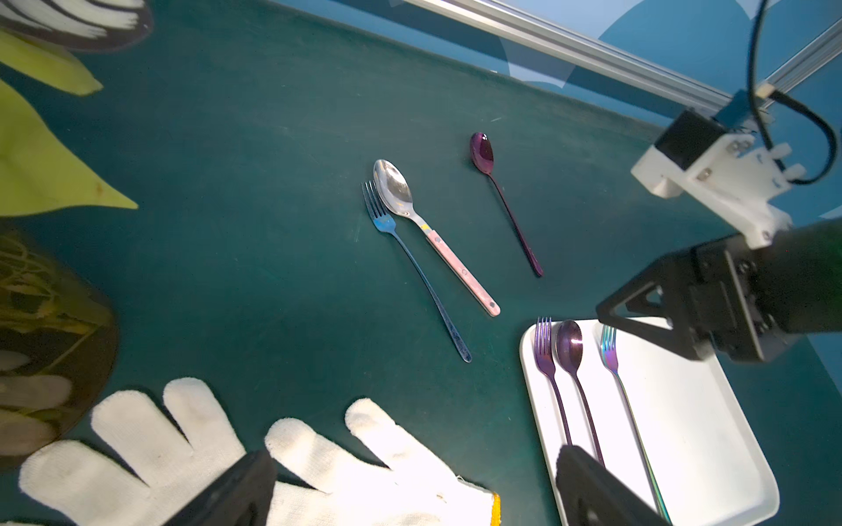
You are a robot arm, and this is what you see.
Question: Look at the blue fork near (381, 218): is the white tray near (715, 477) to its left or its right in the photo?
Answer: right

Question: would the gripper's fingertips end up short of the white tray near (715, 477) after going 7.2cm forward? True or false?
Answer: True

Question: With the white tray near (715, 477) as reference, answer right or left: where is the dark spoon near (480, 145) in the image?
Answer: left

Question: Is the silver spoon near (390, 183) sitting left or right of the white tray near (715, 477) in the photo?
Answer: left

